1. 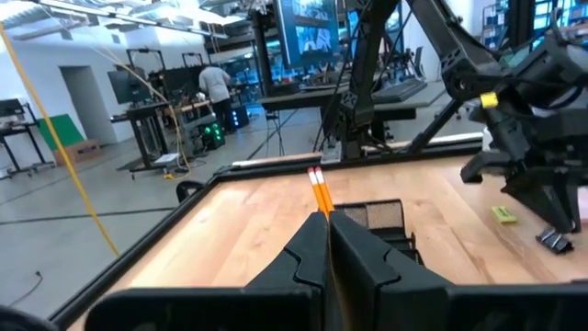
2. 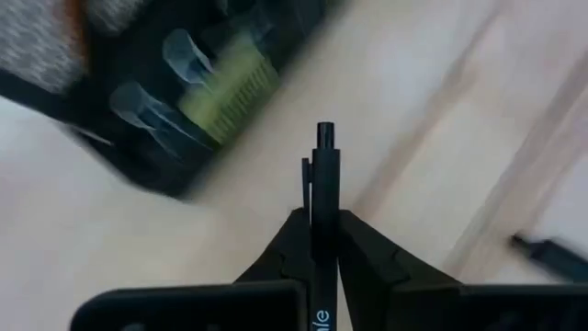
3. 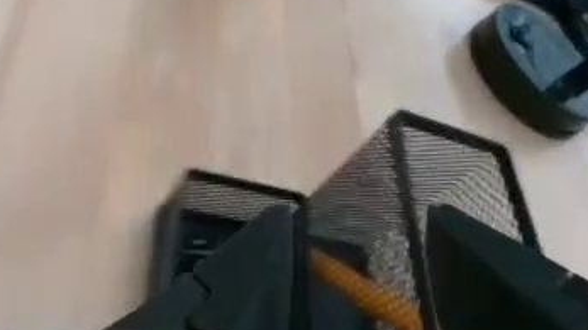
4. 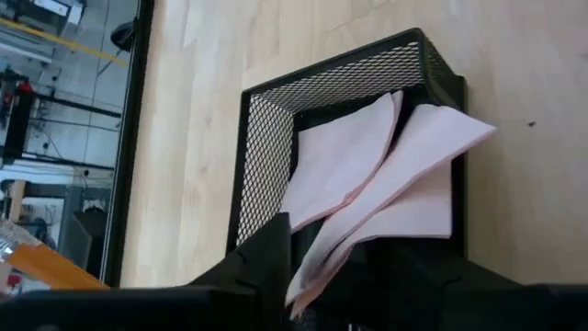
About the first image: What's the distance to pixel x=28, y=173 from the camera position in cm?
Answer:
535.8 cm
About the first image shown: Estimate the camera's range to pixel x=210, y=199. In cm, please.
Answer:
69.8 cm
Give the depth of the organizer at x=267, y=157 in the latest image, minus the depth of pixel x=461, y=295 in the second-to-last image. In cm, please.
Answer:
7.8 cm
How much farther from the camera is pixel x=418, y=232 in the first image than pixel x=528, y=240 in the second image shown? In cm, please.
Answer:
29.8 cm
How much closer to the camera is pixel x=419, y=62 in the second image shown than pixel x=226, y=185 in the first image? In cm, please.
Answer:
60.8 cm
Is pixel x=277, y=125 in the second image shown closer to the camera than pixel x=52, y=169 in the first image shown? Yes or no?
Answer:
Yes
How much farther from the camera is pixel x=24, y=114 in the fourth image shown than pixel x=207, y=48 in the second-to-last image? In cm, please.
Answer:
218.5 cm
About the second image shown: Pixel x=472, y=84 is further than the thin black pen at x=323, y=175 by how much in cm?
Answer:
5.4 cm
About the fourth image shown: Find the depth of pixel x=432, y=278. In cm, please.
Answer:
6.0 cm
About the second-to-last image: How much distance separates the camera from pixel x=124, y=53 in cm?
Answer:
26.0 cm
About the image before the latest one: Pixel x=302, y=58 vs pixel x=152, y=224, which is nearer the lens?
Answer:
Pixel x=152, y=224
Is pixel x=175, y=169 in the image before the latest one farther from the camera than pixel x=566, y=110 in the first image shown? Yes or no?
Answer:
No
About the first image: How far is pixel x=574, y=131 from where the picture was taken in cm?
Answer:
32.9 cm
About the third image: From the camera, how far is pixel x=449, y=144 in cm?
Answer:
19.5 cm
